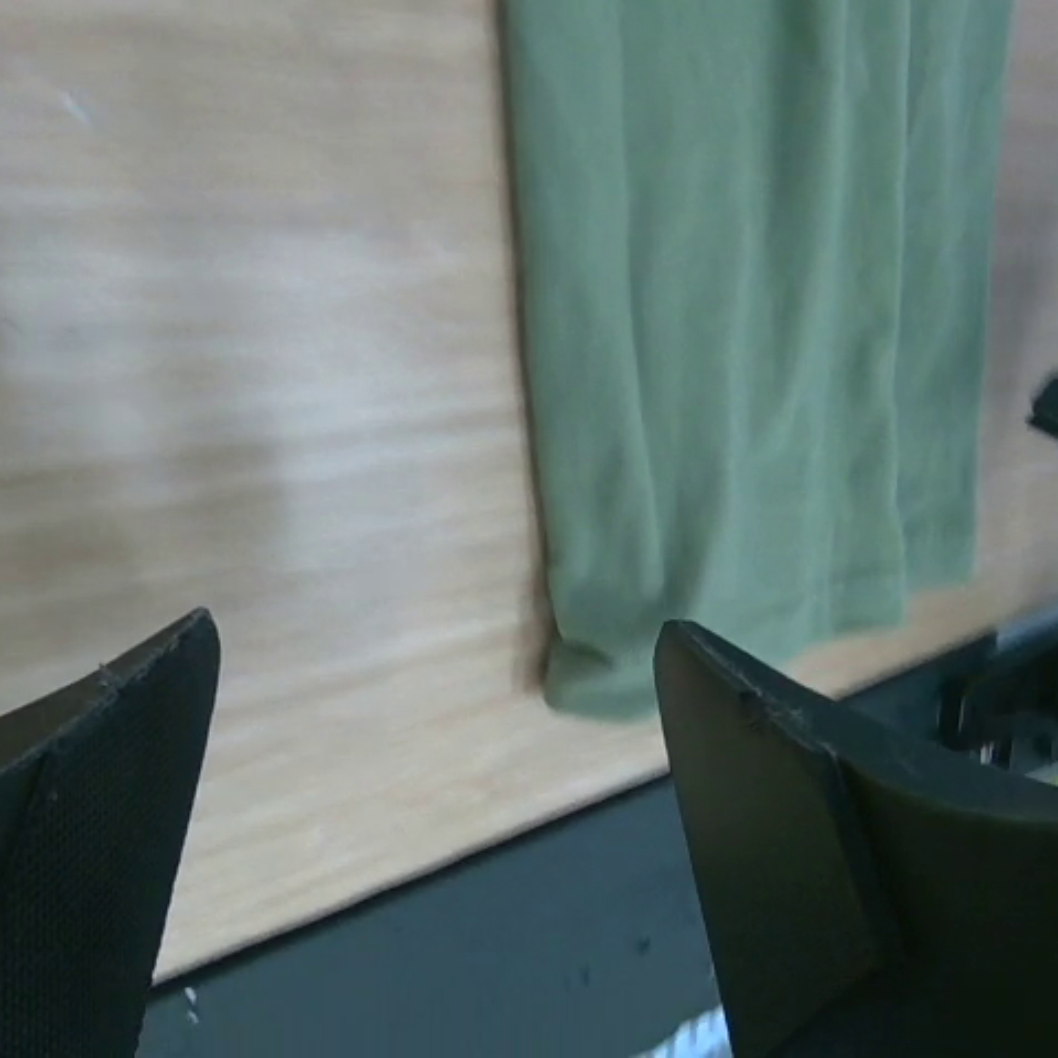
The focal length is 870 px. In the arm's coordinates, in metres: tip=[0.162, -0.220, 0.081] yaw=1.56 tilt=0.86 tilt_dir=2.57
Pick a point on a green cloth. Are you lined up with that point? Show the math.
Green cloth: at (757, 177)
Spot straight below the gripper: (294, 568)
Error right in the image ~ 0.147 m
Error up in the image ~ 0.104 m
Image right, in the arm's axes = (cos(yaw), sin(yaw)) = (cos(1.56), sin(1.56)) = (0.011, 1.000)
Image up, in the arm's axes = (-sin(yaw), cos(yaw)) = (-1.000, 0.011)
Move = error right * image right + error up * image up = 0.147 * (0.011, 1.000) + 0.104 * (-1.000, 0.011) = (-0.102, 0.148) m
New position = tip + move = (0.162, -0.220) + (-0.102, 0.148) = (0.060, -0.072) m
Distance to move = sqrt((-0.102)**2 + 0.148**2) = 0.180 m
Lined up (within 0.02 m)? 0.180 >= 0.02, so no
